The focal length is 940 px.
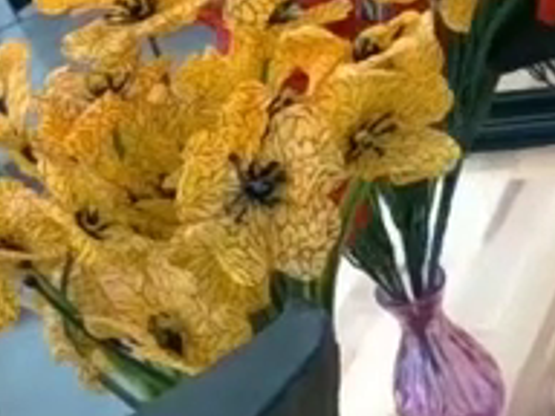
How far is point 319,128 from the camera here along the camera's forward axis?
0.595 feet

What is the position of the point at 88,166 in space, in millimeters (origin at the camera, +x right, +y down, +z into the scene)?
(-36, -8, 196)

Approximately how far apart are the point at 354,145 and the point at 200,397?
4.30 inches

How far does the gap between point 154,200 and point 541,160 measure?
0.596 metres

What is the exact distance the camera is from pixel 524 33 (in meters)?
0.350

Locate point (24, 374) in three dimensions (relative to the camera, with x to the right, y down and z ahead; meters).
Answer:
(-0.618, 0.416, 2.526)

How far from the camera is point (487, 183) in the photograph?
0.745 metres

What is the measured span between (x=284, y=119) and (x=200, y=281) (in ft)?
0.118

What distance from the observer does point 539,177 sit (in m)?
0.722

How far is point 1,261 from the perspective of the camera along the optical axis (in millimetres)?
207

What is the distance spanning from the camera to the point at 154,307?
0.645 ft

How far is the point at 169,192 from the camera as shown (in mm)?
196

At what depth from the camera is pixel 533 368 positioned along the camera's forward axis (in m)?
0.546

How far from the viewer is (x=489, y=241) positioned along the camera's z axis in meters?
0.675

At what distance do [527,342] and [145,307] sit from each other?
0.417m

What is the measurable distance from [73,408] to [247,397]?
7.603 ft

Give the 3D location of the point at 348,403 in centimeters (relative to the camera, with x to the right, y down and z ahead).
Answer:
(4.6, 12.2, 59.2)
